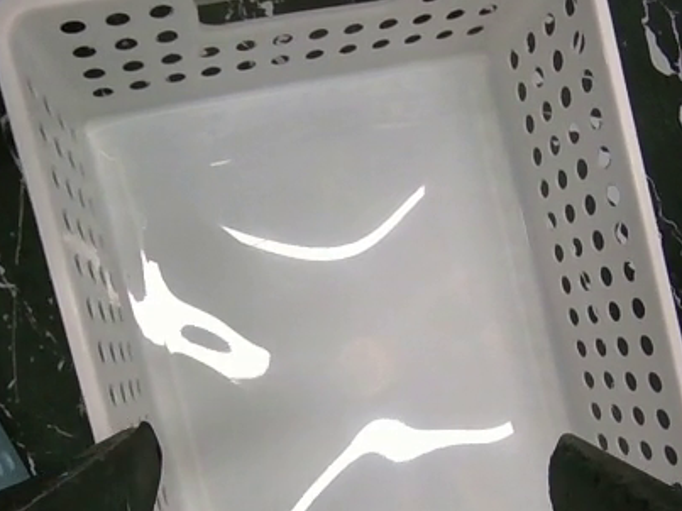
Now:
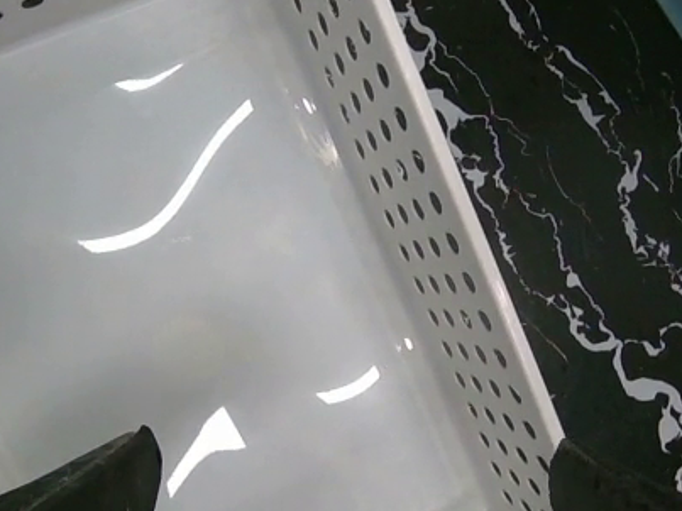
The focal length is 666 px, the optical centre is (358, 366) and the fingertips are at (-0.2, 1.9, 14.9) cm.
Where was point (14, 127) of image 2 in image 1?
[265, 150]
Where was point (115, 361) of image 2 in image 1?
[299, 360]
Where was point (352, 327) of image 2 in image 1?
[508, 376]
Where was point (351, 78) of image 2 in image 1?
[563, 158]
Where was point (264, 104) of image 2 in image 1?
[469, 171]
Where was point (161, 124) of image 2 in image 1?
[380, 170]
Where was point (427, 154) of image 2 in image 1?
[634, 227]
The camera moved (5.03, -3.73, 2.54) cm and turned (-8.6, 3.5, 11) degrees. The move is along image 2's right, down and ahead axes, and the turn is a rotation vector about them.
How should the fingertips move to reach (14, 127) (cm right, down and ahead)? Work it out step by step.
Same point in image 1: (265, 150)
Lens distortion: small
With the camera's turn undone = (265, 150) rotated by (8.6, -3.5, -11) degrees = (163, 58)
Shift in x = 163 - 14 = 149 px
Pixels from centre = 163 - 358 = -195 px
Depth = (focal length * move right - pixels from centre * move ahead) / shift = (666 * 5.03 - (-195) * 2.54) / 149 = (3349.98 - (-495.3)) / 149 = 3845.28 / 149 = 25.8 cm
Right of the camera ≈ -13.5 cm
Down from the camera ≈ -9.4 cm
From the fingertips = (right, down, depth) - fingertips = (-13.5, -9.4, 25.8) - (-0.2, 1.9, 14.9) = (-13.3, -11.3, 10.9) cm
Would the fingertips close on that exact spot? no
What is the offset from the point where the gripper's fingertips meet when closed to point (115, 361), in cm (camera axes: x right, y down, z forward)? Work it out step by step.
Same point in image 1: (299, 360)
Lens distortion: small
With the camera's turn undone = (299, 360) rotated by (8.6, -3.5, -11) degrees = (247, 275)
Shift in x = 247 - 115 = 132 px
Pixels from centre = 247 - 358 = -111 px
Depth = (focal length * move right - pixels from centre * move ahead) / shift = (666 * 5.03 - (-111) * 2.54) / 132 = (3349.98 - (-281.94)) / 132 = 3631.92 / 132 = 27.5 cm
Right of the camera = (x - centre x) * depth / focal length = (115 - 358) * 27.5 / 666 = -10.0 cm
Down from the camera = (y - centre y) * depth / focal length = (361 - 366) * 27.5 / 666 = -0.2 cm
From the fingertips = (right, down, depth) - fingertips = (-10.0, -0.2, 27.5) - (-0.2, 1.9, 14.9) = (-9.8, -2.1, 12.6) cm
Would the fingertips close on that exact spot? no
